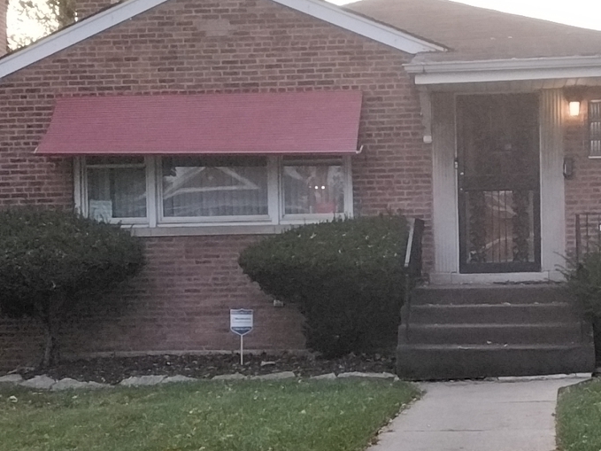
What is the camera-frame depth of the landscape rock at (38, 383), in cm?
999.2
